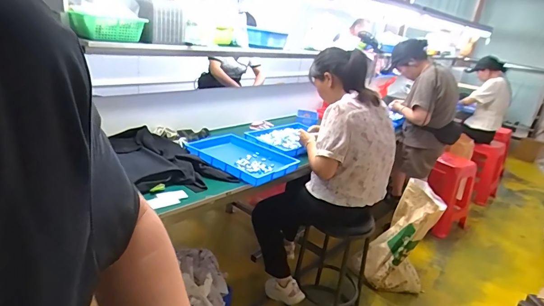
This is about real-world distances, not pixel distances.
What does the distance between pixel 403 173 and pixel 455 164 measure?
0.515 m

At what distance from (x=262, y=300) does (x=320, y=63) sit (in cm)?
117.7

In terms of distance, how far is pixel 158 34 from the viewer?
1385mm

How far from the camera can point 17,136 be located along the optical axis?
184 mm

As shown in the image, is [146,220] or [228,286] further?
[228,286]

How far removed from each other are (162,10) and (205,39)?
216 millimetres

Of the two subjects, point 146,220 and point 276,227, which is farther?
point 276,227

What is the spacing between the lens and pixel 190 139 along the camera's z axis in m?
1.567

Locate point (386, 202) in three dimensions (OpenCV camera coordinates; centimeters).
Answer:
(89.2, 38.7, 276.0)

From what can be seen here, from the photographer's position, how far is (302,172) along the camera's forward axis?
5.157ft

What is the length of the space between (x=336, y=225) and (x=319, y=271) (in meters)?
0.543

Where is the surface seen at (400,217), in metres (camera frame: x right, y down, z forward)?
(0.735, 0.367, 2.029)

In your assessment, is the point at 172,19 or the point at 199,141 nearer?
the point at 172,19

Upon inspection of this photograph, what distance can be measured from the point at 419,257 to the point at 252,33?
1.754 m

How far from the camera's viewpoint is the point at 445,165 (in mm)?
2481

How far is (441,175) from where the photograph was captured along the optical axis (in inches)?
100.88

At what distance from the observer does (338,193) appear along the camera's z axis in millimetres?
1435

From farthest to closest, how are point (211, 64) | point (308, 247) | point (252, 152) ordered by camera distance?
1. point (211, 64)
2. point (308, 247)
3. point (252, 152)

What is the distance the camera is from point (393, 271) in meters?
1.948

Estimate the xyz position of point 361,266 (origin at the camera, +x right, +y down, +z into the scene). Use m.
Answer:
(0.508, 0.644, 2.025)

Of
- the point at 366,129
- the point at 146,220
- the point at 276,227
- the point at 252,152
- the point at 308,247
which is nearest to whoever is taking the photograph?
the point at 146,220

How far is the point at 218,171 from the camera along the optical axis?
4.402 feet

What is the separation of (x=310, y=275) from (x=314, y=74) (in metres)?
1.099
